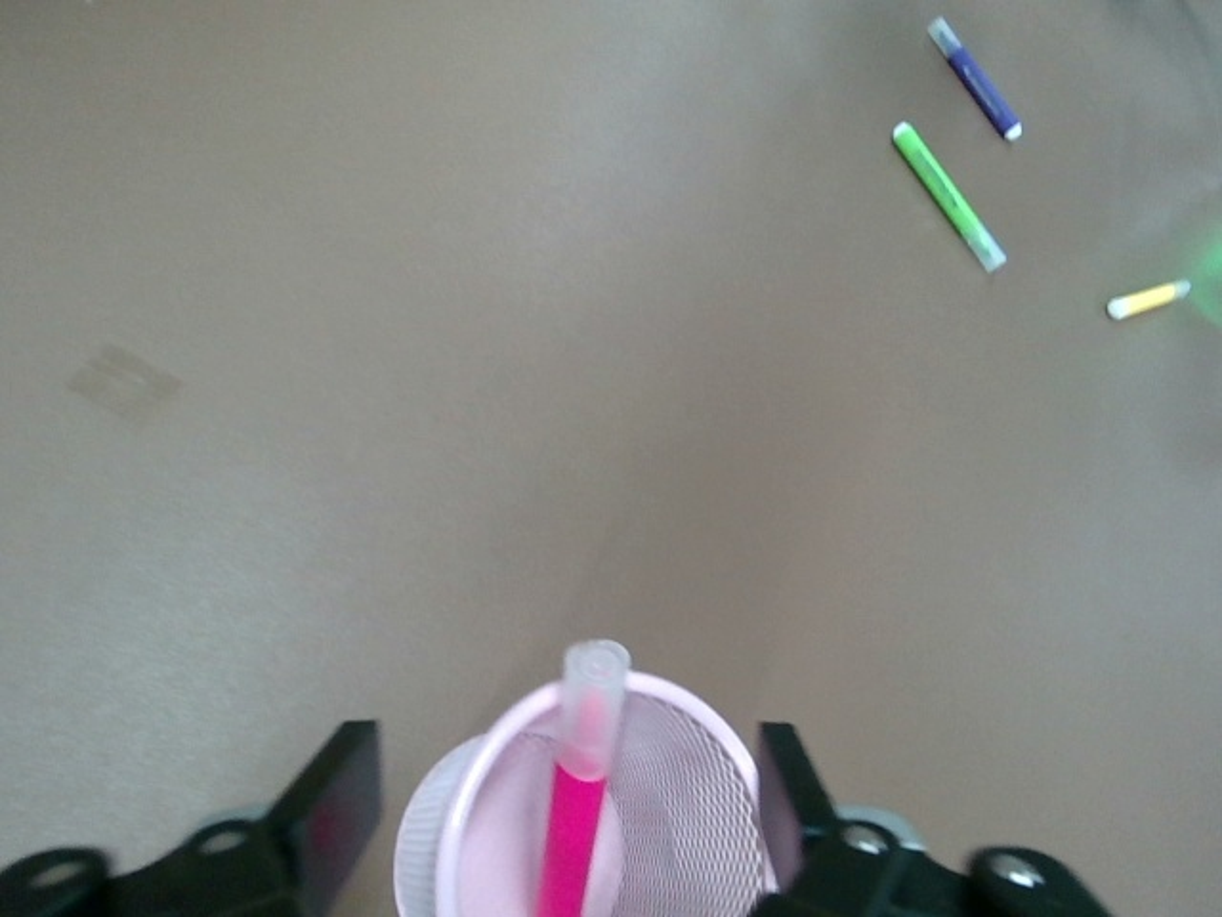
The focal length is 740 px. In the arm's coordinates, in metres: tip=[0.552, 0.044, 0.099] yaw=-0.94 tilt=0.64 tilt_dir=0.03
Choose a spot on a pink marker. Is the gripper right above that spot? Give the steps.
Pink marker: pixel (573, 822)
Spot straight below the gripper: (497, 762)
Error right in the picture ≈ 0.015 m
Error up in the picture ≈ -0.016 m
Picture right, in the arm's axes = (cos(yaw), sin(yaw)) = (cos(-0.94), sin(-0.94)) = (0.590, -0.808)
Picture up, in the arm's axes = (-sin(yaw), cos(yaw)) = (0.808, 0.590)
Move = error right · picture right + error up · picture up = 0.015 · (0.590, -0.808) + (-0.016) · (0.808, 0.590) = (-0.004, -0.022) m
Target = tip + move = (0.552, 0.044) + (-0.004, -0.022) = (0.548, 0.022) m
Length of the move = √((-0.004)² + (-0.022)²) = 0.022 m
Lined up (within 0.02 m)? 0.022 ≥ 0.02, so no
